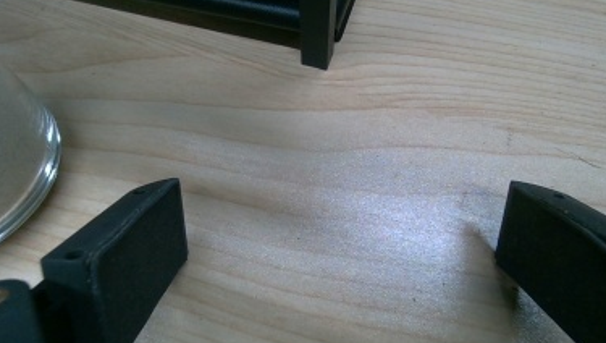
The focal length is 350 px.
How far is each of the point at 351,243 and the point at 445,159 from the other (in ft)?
0.186

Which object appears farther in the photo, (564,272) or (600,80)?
(600,80)

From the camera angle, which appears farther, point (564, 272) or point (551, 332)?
point (551, 332)

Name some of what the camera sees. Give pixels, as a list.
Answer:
- rack leg (319, 20)

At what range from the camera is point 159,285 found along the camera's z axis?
0.288 ft

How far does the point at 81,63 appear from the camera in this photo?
0.187m

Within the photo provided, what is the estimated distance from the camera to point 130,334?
0.075m

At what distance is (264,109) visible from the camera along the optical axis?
0.556 feet

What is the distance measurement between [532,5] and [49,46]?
267 mm

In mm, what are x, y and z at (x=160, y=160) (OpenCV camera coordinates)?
(-65, -5, 161)

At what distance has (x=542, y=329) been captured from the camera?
0.125m

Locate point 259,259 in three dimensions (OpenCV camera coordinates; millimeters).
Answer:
(-17, 35, 140)

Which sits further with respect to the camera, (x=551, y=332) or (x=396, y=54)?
(x=396, y=54)

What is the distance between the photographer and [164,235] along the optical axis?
8.9 centimetres

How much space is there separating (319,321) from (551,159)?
0.122 m

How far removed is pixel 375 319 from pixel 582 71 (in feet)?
0.518

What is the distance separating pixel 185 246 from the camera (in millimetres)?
108

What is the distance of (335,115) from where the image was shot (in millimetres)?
166
